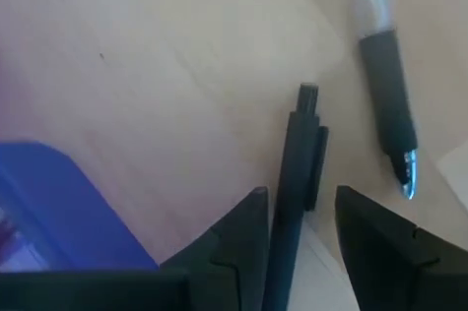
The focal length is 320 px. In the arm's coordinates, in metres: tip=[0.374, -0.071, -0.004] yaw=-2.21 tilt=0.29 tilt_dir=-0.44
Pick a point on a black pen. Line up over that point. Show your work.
Black pen: pixel (294, 160)
Where the gripper would land: (300, 203)
Gap right in the picture ≈ -0.002 m
Gap up in the picture ≈ 0.015 m
Picture right, in the arm's axes = (cos(yaw), sin(yaw)) = (cos(-2.21), sin(-2.21)) = (-0.597, -0.803)
Picture up, in the arm's axes = (-sin(yaw), cos(yaw)) = (0.803, -0.597)
Move = gap right · picture right + gap up · picture up = -0.002 · (-0.597, -0.803) + 0.015 · (0.803, -0.597) = (0.013, -0.007) m
New position = tip + move = (0.374, -0.071) + (0.013, -0.007) = (0.387, -0.078) m
Distance to move = √(0.013² + (-0.007)²) = 0.015 m
Lined up to begin with (within 0.02 m)? 0.015 < 0.02, so yes
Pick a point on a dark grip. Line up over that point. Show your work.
Dark grip: pixel (386, 91)
Where the gripper would land: (300, 203)
Gap right in the picture ≈ 0.026 m
Gap up in the picture ≈ 0.037 m
Picture right, in the arm's axes = (cos(yaw), sin(yaw)) = (cos(-2.21), sin(-2.21)) = (-0.597, -0.803)
Picture up, in the arm's axes = (-sin(yaw), cos(yaw)) = (0.803, -0.597)
Move = gap right · picture right + gap up · picture up = 0.026 · (-0.597, -0.803) + 0.037 · (0.803, -0.597) = (0.014, -0.043) m
New position = tip + move = (0.374, -0.071) + (0.014, -0.043) = (0.388, -0.114) m
Distance to move = √(0.014² + (-0.043)²) = 0.045 m
Lined up to begin with (within 0.02 m)? 0.045 ≥ 0.02, so no
